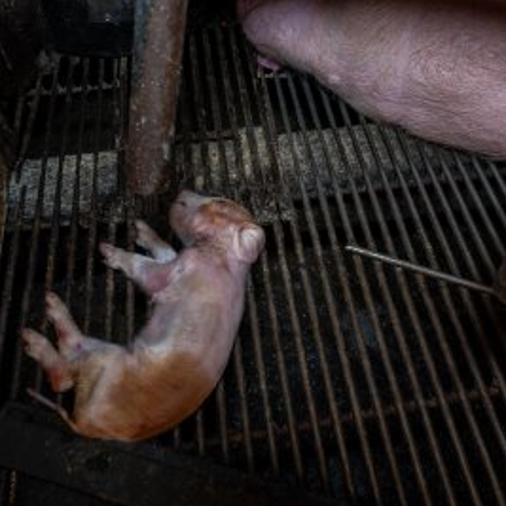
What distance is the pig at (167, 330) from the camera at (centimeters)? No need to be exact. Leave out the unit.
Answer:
56
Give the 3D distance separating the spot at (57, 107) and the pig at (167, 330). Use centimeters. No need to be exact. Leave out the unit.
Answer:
35
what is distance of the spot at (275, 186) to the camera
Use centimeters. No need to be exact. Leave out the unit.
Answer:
74
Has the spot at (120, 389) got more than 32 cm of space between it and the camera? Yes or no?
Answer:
Yes.
